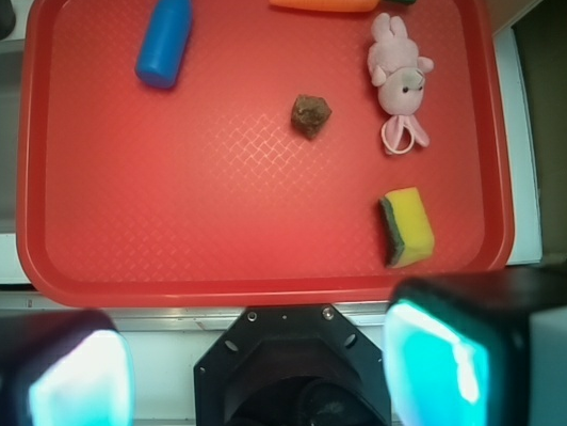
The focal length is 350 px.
<question>Could you tell me how far apart the spot at pixel [422, 201] and the spot at pixel [363, 241] really are? Report lengths in centimetres. Format: JSON</question>
<answer>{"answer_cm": 6}</answer>
<question>Can you tell how far the big red tray near [257, 254] is from the camera? Report lengths in centimetres. Format: JSON</question>
<answer>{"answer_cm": 29}</answer>
<question>Report the point-to-point distance between the spot at pixel [143, 61] and the spot at pixel [230, 240]. Report lengths in centimetres. Format: JSON</question>
<answer>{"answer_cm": 16}</answer>
<question>Depth estimate for the spot at pixel [230, 240], please. Report lengths in centimetres. Format: JSON</question>
<answer>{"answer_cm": 29}</answer>
<question>Need depth of the spot at pixel [402, 114] from the camera. Report lengths in centimetres. Format: JSON</question>
<answer>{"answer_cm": 29}</answer>
<question>For this image, is the spot at pixel [212, 160] less than 70 cm away from the camera? Format: JSON</question>
<answer>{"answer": true}</answer>
